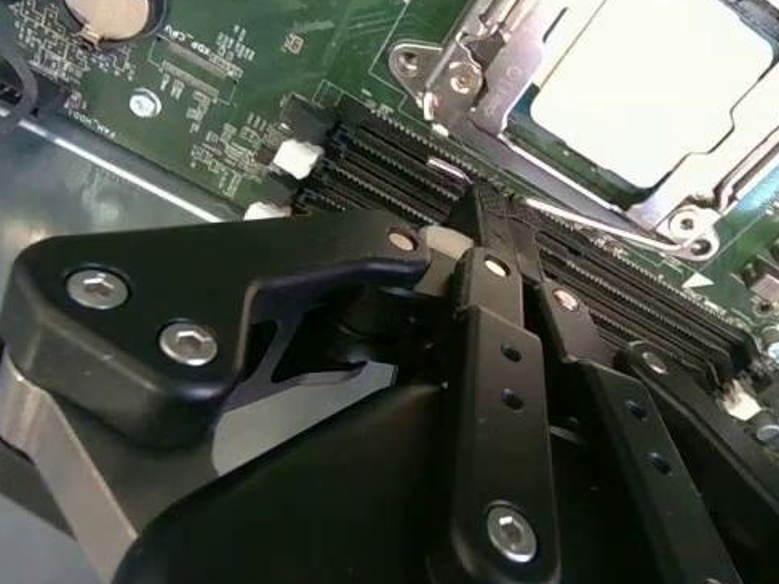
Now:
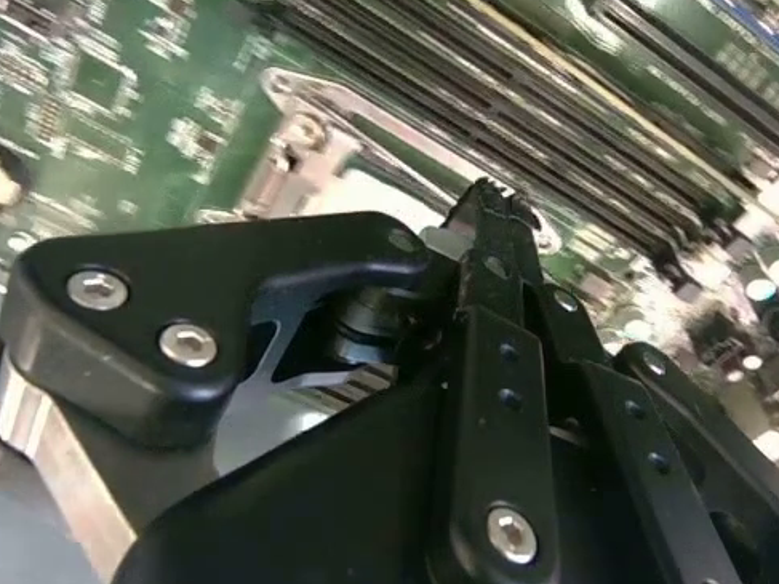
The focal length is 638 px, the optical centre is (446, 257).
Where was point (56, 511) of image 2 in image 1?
on the gripper
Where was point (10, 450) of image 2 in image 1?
on the gripper
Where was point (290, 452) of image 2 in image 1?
on the gripper
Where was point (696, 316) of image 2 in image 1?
out of view
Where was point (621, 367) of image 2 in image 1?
on the gripper
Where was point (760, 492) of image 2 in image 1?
on the gripper
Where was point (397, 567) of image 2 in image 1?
on the gripper
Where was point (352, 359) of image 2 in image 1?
on the gripper
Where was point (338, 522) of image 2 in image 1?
on the gripper
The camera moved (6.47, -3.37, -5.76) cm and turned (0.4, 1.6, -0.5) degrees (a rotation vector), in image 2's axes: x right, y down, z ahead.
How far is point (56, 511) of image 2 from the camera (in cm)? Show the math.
In image 1: it moves with the camera, so can't triangulate
Estimated depth: about 7.5 cm
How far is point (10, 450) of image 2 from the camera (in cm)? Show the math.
In image 1: it moves with the camera, so can't triangulate
Estimated depth: about 7.5 cm
